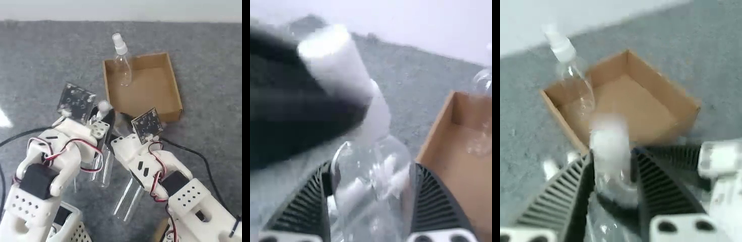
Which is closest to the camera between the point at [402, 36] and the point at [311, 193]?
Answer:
the point at [311, 193]
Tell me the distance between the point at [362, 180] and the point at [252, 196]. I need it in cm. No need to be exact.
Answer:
21 cm
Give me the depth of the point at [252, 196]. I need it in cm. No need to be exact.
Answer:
27 cm
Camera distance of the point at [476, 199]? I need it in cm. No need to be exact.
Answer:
25 cm
